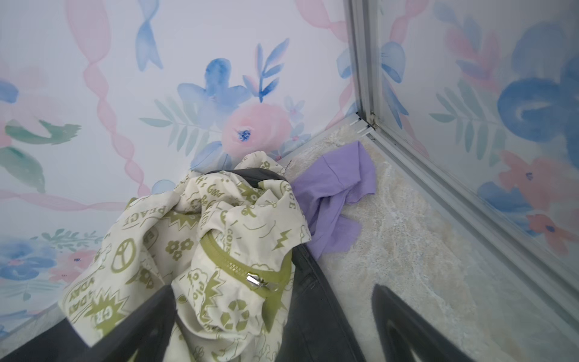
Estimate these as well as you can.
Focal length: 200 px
measured depth of the lavender cloth at (336, 191): 12 inches
front-most of the surface at (397, 281), the corner post at (363, 62): the surface at (397, 281)
distance camera to the surface at (152, 286): 9 inches
the surface at (254, 157) camera depth: 14 inches
deeper of the surface at (422, 57) and the surface at (37, 205): the surface at (37, 205)
range to the surface at (316, 39): 13 inches
the surface at (366, 224) depth: 12 inches
